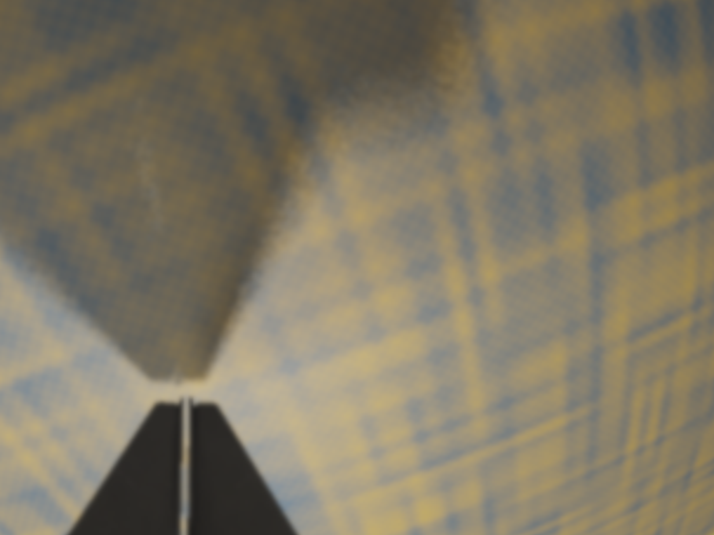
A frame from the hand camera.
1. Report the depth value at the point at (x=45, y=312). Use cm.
Somewhere near 8.1 centimeters.
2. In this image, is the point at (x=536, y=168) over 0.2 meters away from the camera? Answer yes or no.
no
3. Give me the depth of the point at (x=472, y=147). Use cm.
Somewhere near 8.7 centimeters.
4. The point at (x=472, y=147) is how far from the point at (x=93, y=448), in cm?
I get 8.0 centimeters.
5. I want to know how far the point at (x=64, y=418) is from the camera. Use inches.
The depth is 3.6 inches.
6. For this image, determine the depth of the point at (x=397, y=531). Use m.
It's roughly 0.126 meters from the lens.
